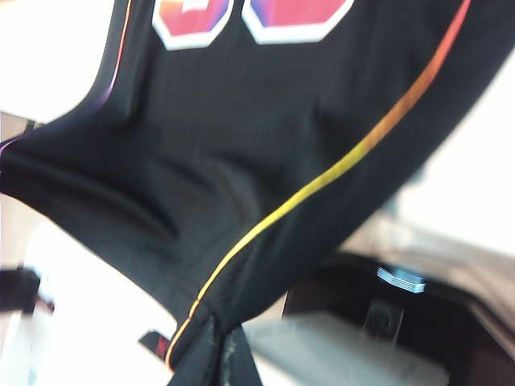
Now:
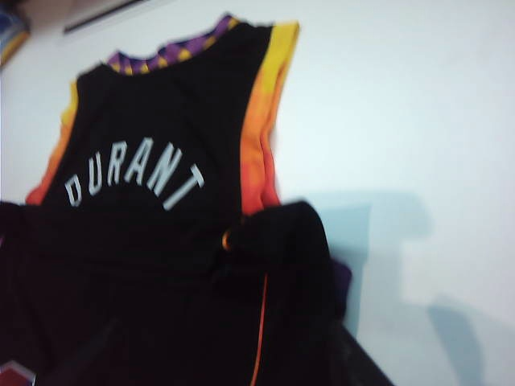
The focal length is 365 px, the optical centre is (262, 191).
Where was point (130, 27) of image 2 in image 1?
out of view
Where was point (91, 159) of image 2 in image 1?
out of view
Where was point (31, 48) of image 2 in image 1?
out of view
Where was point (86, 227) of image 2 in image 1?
out of view
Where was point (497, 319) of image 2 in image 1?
out of view
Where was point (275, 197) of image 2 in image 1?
out of view
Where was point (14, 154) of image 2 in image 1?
out of view
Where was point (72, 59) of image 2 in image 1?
out of view
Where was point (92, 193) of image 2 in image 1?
out of view
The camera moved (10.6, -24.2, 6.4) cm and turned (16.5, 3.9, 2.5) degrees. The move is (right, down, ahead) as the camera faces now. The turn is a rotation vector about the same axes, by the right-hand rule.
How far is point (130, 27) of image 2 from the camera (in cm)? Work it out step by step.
Same point in image 1: out of view, so can't triangulate
Depth ≈ 43.0 cm
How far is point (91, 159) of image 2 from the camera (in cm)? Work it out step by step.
Same point in image 1: out of view, so can't triangulate
Depth ≈ 37.9 cm
